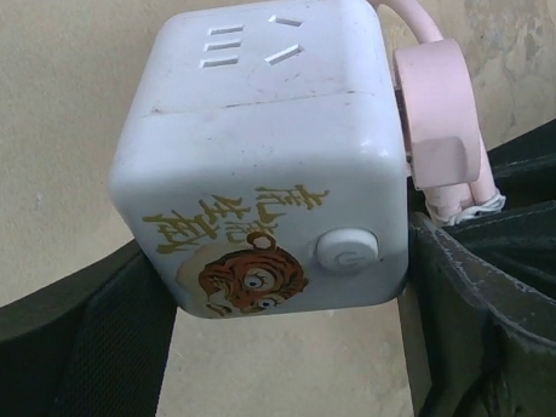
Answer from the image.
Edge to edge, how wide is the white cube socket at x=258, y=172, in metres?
That'd be about 0.053 m.
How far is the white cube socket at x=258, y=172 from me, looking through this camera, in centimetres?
9.2 cm, roughly.
